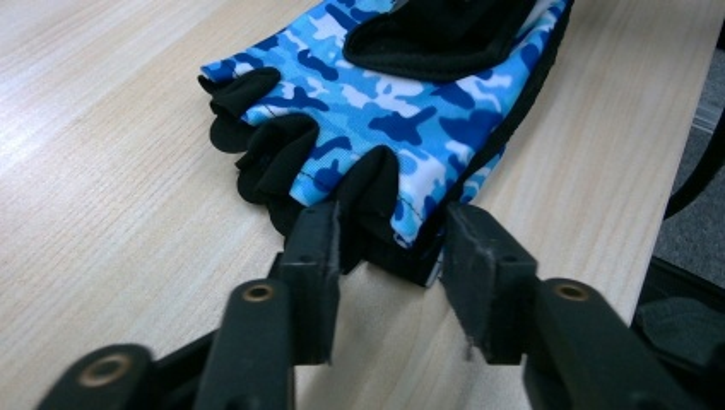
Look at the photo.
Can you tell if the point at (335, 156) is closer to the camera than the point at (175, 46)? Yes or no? Yes.
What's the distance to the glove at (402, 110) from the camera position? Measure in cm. 11.6 centimetres.
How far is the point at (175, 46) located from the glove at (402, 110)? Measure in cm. 10.2 centimetres.
